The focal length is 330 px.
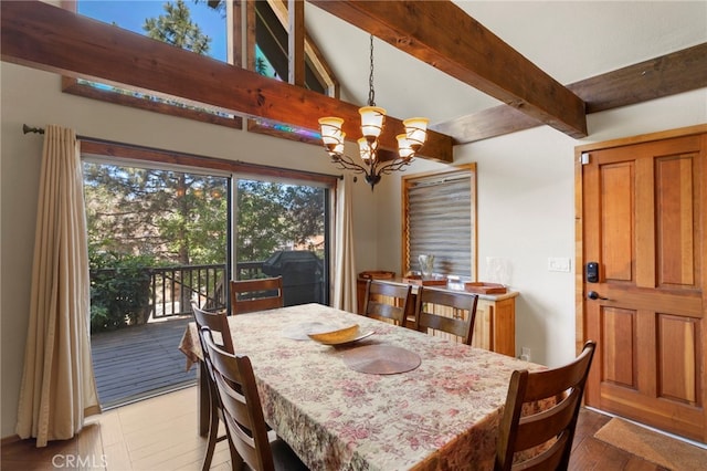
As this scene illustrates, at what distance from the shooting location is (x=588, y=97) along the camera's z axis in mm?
2670

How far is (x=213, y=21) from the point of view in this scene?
3273mm

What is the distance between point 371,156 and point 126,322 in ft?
8.56

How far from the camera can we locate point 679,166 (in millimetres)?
2303

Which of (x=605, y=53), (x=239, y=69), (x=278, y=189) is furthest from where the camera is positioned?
(x=278, y=189)

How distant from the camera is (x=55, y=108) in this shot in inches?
95.7

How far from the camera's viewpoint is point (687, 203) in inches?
89.2

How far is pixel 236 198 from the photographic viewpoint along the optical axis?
3.38 meters

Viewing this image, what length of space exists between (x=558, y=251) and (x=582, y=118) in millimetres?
1101

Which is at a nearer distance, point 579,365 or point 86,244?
point 579,365

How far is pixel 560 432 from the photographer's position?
43.6 inches

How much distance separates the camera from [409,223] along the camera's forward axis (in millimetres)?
4301

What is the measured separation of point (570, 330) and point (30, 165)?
14.3 feet

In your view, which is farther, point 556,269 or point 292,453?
point 556,269

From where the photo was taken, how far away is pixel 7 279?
2.27 meters

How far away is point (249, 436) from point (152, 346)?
2.48m

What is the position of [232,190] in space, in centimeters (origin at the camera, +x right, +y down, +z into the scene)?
(-122, -45, 334)

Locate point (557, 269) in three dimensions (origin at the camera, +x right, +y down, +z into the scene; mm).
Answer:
(1777, 294, 2885)

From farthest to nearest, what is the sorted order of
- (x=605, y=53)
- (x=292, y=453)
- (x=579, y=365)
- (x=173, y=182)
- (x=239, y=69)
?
(x=173, y=182), (x=605, y=53), (x=239, y=69), (x=292, y=453), (x=579, y=365)

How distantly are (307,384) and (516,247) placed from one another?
2.57 metres

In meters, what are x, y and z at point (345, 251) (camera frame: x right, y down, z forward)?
(-0.10, 0.19, 4.03)

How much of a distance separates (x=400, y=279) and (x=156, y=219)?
2.69 meters

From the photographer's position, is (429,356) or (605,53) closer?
(429,356)
